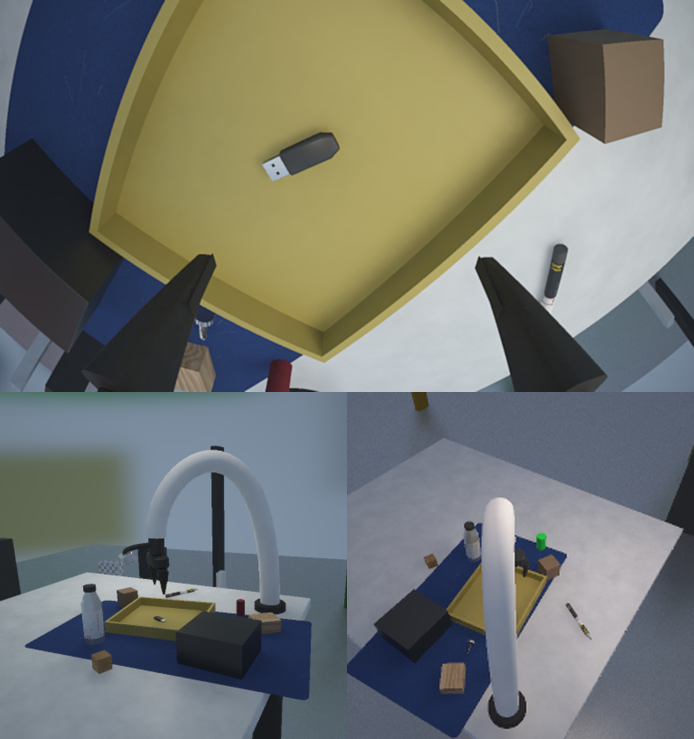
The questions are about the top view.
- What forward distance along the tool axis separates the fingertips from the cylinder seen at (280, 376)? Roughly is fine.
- 7 centimeters
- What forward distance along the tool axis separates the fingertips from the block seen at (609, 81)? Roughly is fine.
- 3 centimeters
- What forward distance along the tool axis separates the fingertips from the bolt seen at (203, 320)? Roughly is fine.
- 7 centimeters
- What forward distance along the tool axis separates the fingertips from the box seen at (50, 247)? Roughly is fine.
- 3 centimeters
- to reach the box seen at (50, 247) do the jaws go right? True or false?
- false
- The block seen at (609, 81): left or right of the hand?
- right
